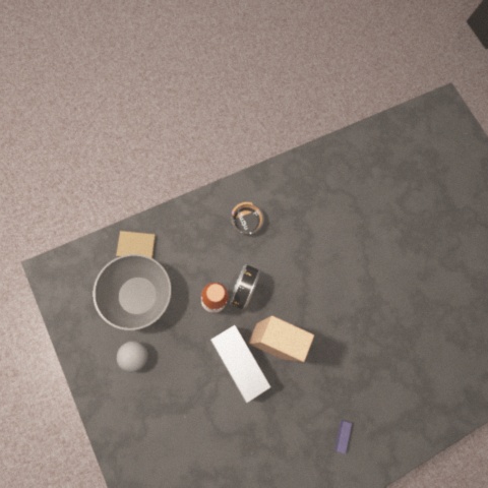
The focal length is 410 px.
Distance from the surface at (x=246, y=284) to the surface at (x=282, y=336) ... 14.9 cm
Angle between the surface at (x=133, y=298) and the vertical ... 90°
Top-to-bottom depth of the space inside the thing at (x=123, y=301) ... 6.2 cm
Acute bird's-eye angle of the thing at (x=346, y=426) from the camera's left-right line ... 73°
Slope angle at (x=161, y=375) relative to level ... 0°
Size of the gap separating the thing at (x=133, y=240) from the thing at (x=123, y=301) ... 2.5 cm
